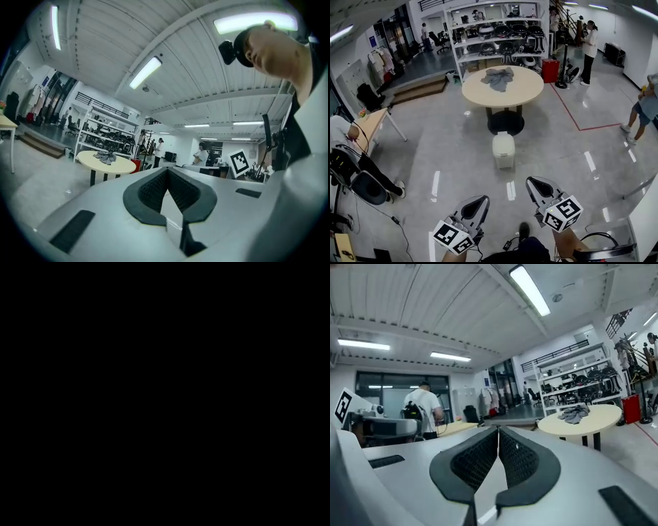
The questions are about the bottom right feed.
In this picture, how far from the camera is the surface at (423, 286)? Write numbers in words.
Eighty-nine centimetres.
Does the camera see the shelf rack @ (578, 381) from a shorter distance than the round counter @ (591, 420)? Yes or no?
No.
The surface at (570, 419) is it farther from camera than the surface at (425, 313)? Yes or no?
No.
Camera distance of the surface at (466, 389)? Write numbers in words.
Four hundred forty centimetres.
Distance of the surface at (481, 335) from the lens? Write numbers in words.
Two hundred fifty-four centimetres.
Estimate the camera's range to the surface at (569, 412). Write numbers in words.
One hundred twenty-four centimetres.
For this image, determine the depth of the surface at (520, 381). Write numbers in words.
Seven hundred twenty-seven centimetres.
